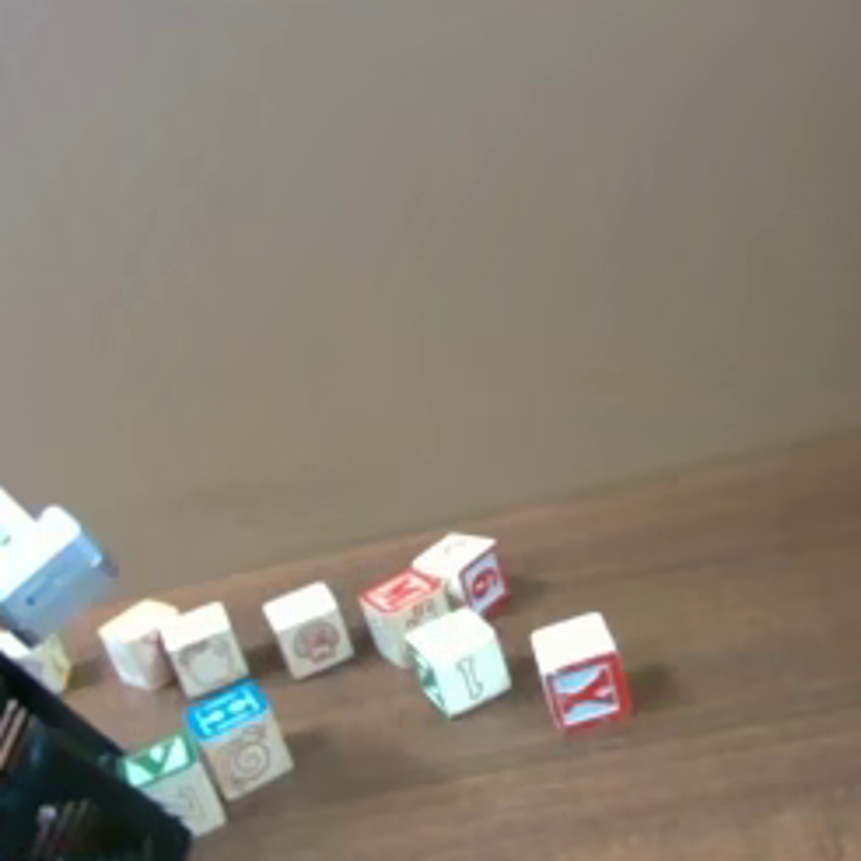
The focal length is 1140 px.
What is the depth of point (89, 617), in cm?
64.3
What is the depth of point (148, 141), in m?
0.558
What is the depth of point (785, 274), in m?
0.597
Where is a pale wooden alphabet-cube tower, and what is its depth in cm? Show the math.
Pixel: (453, 645)
Endpoints: (442, 621), (479, 704)
Size in the image = √((479 − 442)² + (704 − 621)²) = 91 px
Physical size ≈ 3.7 cm
Depth = focal length × physical size ÷ size in the image = 1140 × 3.7 ÷ 91 = 46.4 cm
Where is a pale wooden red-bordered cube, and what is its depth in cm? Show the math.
Pixel: (579, 659)
Endpoints: (564, 621), (600, 727)
Size in the image = √((600 − 564)² + (727 − 621)²) = 112 px
Physical size ≈ 4.3 cm
Depth = focal length × physical size ÷ size in the image = 1140 × 4.3 ÷ 112 = 43.8 cm
